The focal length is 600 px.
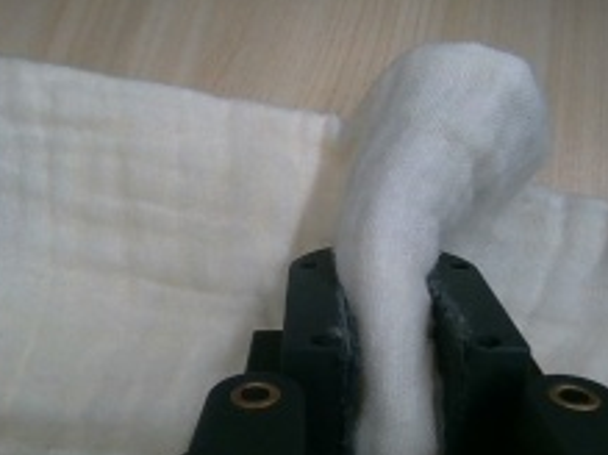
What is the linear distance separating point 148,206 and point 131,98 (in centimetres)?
2.5

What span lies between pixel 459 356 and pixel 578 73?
0.353ft

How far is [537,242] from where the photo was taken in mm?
110

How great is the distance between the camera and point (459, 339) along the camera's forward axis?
0.074 metres

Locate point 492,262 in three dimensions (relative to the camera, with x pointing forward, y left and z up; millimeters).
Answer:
(106, -34, -6)

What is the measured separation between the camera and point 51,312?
9.5 centimetres

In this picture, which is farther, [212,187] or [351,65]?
[351,65]

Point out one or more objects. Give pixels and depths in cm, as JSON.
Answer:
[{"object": "cloth", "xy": [15, 264], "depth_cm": 9.8}]

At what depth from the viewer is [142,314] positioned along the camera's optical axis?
0.313 ft

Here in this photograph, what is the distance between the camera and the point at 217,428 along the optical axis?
2.49 inches

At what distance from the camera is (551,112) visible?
0.145 metres

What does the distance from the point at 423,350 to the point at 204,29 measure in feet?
0.338

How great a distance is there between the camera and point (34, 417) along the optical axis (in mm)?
87

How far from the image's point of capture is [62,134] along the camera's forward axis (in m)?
0.109

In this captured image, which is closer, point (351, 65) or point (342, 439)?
point (342, 439)

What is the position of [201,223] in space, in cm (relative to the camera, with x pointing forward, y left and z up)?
(10.4, 1.7, 0.1)

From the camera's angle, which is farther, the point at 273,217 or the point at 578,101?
the point at 578,101

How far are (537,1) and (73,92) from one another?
0.121 meters
